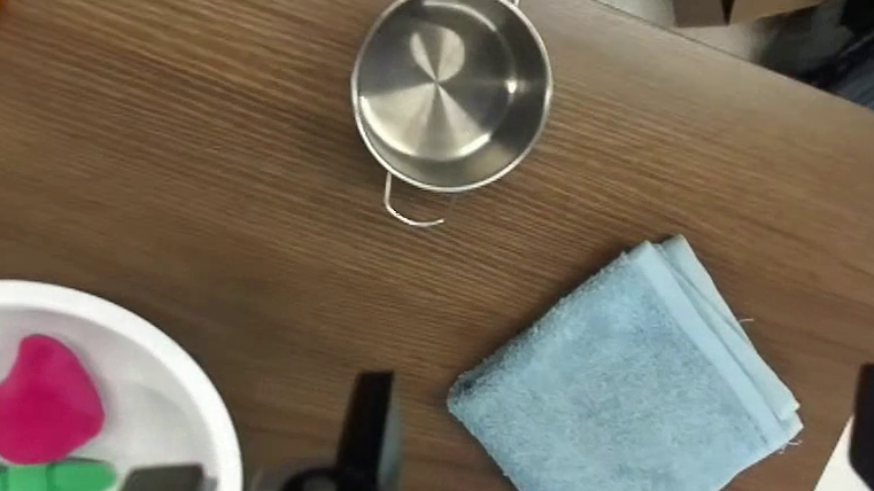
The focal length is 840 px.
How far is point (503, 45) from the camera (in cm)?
44.7
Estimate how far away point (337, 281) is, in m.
0.492
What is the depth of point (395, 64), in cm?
44.6
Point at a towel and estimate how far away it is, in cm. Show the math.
Pixel: (624, 407)
Endpoints: (519, 490), (739, 322)
Size in the image = √((739 - 519)² + (490 - 322)²) = 277 px
True size ≈ 17.0 cm
Distance = focal length · true size / size in the image = 840 · 17.0 / 277 = 51.6 cm
